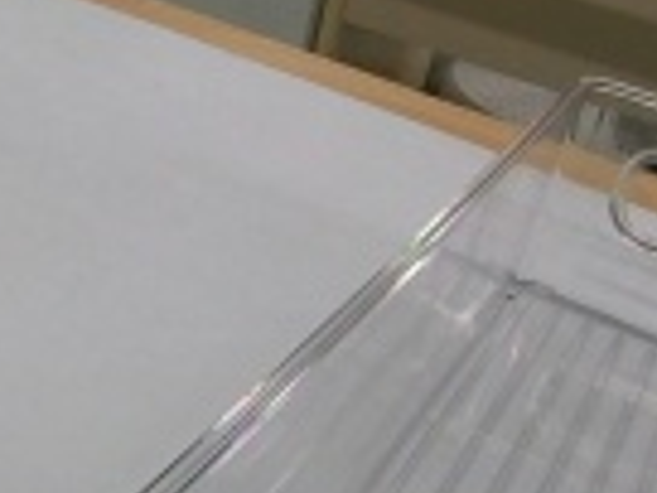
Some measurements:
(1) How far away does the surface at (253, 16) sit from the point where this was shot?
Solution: 1.64 m.
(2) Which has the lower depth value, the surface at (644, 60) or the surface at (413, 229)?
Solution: The surface at (413, 229).
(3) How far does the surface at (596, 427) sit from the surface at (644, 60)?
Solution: 1.25 m.
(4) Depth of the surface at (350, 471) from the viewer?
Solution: 0.24 m.
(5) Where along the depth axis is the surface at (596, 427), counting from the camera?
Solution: 0.30 m.
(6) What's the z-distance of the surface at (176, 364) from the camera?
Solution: 0.28 m.
